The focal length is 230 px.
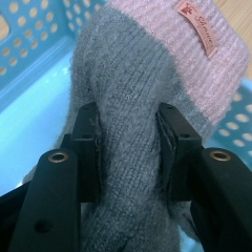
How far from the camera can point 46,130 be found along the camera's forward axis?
226mm

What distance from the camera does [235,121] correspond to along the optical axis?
0.609 ft

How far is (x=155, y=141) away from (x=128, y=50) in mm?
40

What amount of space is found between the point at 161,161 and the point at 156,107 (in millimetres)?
23

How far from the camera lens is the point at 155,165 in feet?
0.295

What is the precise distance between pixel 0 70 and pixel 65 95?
0.228 ft

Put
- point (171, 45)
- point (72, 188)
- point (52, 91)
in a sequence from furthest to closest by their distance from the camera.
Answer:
point (52, 91), point (171, 45), point (72, 188)

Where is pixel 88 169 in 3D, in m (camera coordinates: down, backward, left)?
(0.015, -0.079, 0.013)

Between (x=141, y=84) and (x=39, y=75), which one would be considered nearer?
(x=141, y=84)

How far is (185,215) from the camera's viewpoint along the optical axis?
0.090 meters

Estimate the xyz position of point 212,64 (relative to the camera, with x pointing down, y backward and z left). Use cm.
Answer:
(-3.2, -12.1, -4.5)

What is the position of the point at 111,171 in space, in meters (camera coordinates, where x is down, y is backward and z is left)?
(0.018, -0.088, 0.006)

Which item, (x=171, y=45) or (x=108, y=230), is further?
(x=171, y=45)

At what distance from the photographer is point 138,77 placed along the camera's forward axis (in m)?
0.093

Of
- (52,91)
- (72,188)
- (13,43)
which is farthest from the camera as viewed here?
(52,91)

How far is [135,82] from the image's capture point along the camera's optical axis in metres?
0.093

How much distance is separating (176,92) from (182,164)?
0.041 meters

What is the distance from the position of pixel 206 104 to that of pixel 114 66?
5.0cm

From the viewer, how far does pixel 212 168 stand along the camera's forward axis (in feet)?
0.227

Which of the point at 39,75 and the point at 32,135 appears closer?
the point at 32,135

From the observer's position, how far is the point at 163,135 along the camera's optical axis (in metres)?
0.088

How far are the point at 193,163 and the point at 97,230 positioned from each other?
43 millimetres

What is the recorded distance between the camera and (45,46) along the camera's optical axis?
0.252 m
